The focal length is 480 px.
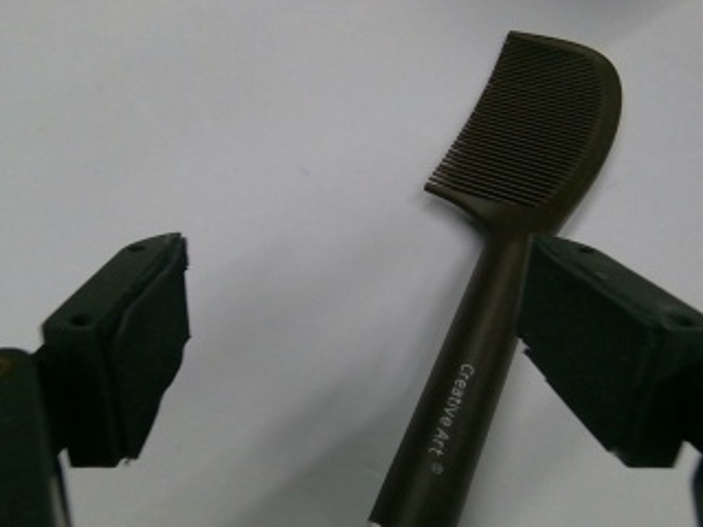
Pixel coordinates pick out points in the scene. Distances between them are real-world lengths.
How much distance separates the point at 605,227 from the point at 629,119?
2.19 inches

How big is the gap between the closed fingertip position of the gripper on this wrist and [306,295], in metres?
0.045

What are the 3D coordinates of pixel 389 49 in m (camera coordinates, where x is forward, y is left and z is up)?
(0.212, -0.017, 0.095)

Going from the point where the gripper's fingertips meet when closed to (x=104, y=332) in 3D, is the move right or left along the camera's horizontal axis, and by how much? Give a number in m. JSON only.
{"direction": "left", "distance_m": 0.038}

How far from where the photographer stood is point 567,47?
21.0 cm

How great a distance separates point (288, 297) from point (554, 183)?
0.326 feet

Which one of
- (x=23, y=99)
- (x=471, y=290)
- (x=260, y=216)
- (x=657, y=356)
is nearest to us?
(x=657, y=356)

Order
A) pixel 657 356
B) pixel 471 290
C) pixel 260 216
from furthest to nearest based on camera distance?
pixel 260 216, pixel 471 290, pixel 657 356

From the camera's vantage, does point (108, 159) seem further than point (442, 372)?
Yes

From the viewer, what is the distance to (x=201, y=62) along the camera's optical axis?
0.680 ft

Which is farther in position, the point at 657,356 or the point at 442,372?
the point at 442,372

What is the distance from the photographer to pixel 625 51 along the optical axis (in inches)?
8.41

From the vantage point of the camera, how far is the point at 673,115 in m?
0.195

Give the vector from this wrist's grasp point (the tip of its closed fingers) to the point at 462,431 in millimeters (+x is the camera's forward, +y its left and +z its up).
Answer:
(8, -25, -40)

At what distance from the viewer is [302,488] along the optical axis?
12.5 cm

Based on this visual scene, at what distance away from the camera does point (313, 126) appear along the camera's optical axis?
189 millimetres

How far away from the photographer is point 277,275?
0.513 feet

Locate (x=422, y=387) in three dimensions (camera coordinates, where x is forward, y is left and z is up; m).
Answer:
(0.139, -0.020, -0.036)

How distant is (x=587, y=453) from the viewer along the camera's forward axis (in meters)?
0.132

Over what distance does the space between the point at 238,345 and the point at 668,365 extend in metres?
0.110

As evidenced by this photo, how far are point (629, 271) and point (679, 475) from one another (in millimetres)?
80

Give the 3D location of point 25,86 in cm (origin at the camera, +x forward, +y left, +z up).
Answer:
(19.8, 14.3, 7.7)

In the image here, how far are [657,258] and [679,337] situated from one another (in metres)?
0.111

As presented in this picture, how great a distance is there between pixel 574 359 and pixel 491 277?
6.2cm

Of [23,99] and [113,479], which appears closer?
[113,479]

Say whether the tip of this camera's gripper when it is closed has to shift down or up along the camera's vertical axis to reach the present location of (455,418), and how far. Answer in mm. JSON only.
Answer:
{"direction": "down", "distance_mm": 37}

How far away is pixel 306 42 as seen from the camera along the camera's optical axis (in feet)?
0.702
